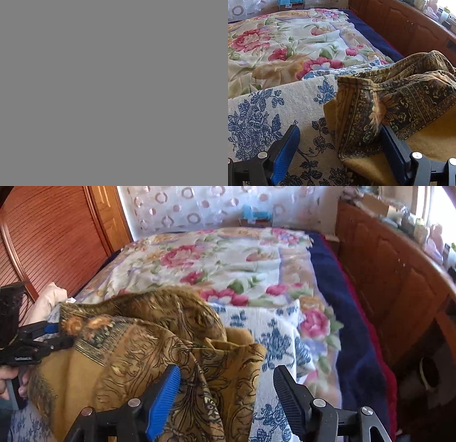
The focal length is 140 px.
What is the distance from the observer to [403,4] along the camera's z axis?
3.381 ft

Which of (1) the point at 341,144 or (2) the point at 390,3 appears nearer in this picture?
(1) the point at 341,144

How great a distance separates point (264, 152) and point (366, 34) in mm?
890

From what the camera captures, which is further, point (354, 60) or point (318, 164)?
point (354, 60)

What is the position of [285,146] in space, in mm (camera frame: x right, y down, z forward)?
(-39, 36, 83)

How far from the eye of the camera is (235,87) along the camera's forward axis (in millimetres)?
396

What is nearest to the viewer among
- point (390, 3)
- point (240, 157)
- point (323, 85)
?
point (240, 157)

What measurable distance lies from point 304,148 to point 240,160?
63mm

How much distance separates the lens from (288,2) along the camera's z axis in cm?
121.6

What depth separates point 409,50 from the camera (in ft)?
3.833

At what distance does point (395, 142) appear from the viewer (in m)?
0.085

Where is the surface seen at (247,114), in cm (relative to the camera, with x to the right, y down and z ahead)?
(-9.6, 2.1, 11.4)

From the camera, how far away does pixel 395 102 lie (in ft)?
0.402

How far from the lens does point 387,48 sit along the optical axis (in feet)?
2.478

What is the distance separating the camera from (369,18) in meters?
1.479

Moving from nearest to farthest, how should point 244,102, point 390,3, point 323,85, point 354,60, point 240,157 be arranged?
point 240,157, point 244,102, point 323,85, point 354,60, point 390,3

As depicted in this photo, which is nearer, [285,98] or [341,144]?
[341,144]

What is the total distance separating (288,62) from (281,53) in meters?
0.095

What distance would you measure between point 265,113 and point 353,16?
3.806 feet

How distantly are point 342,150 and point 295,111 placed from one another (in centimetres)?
6.1

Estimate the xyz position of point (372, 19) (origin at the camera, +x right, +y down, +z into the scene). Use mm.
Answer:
(368, -861, 1444)

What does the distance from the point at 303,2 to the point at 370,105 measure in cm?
163.7

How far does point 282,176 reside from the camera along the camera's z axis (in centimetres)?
7.1
